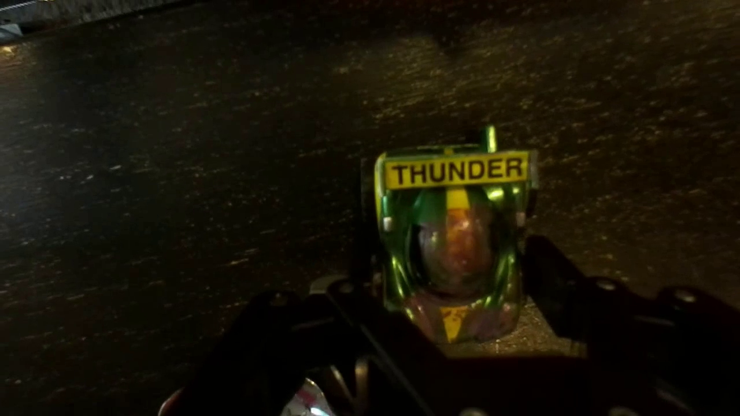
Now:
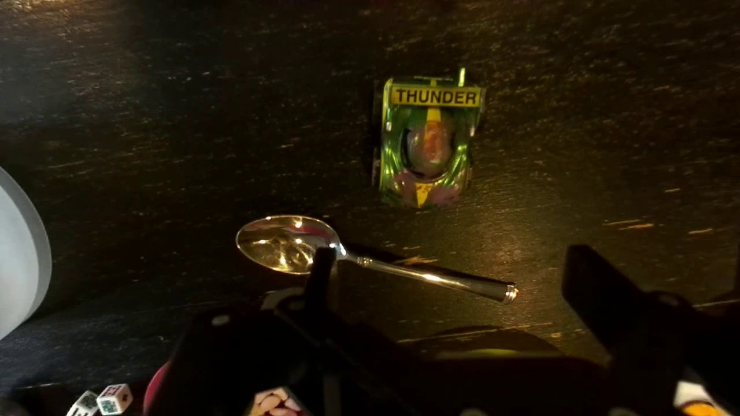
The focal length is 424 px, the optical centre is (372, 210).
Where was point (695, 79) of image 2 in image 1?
out of view
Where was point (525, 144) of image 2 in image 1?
[585, 233]
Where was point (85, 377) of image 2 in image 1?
out of view
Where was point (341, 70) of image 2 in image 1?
[312, 149]
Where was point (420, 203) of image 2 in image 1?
[450, 337]
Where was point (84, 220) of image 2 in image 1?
out of view
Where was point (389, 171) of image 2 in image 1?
[398, 293]
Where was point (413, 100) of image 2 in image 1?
[421, 181]
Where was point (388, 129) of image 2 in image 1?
[388, 228]
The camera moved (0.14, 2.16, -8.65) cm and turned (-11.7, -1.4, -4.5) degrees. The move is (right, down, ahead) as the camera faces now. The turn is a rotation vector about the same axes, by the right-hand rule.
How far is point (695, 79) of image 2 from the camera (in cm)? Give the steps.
In image 1: out of view, so can't triangulate
Estimated depth ≈ 25.8 cm
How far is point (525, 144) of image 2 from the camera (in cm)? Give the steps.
In image 1: (585, 233)
Lens distortion: small
Without the rotation = (585, 233) rotated by (11.7, 1.4, 4.5) degrees = (600, 163)
Shift in x = 600 - 525 = 75 px
Pixels from centre = 600 - 372 = 228 px
Depth = (focal length · move right - pixels from centre · move ahead) / shift = (424 · 0.14 - 228 · (-8.65)) / 75 = (59.36 - (-1972.2)) / 75 = 2031.56 / 75 = 27.1 cm
